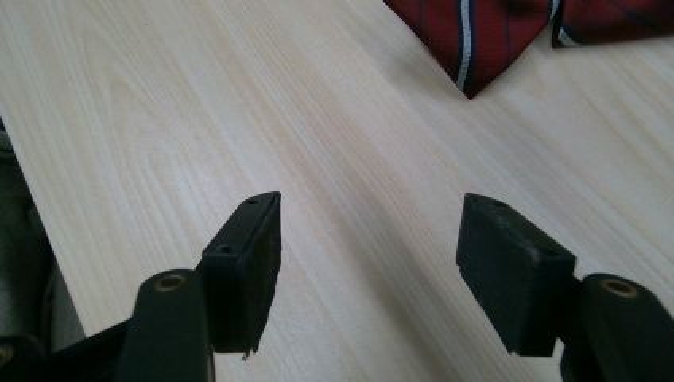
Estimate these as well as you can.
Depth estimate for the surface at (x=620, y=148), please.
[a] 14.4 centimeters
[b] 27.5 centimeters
a
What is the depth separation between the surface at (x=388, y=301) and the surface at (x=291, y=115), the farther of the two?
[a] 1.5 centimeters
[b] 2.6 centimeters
b
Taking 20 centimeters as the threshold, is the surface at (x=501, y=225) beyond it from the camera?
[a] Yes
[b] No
b
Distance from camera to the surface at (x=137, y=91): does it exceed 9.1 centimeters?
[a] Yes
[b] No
a
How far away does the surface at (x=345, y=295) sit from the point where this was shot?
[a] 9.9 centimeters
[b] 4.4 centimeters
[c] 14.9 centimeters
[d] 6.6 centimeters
c
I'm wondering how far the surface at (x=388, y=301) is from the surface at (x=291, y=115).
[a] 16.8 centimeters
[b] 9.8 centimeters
b
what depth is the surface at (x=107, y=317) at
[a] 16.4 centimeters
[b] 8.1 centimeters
a
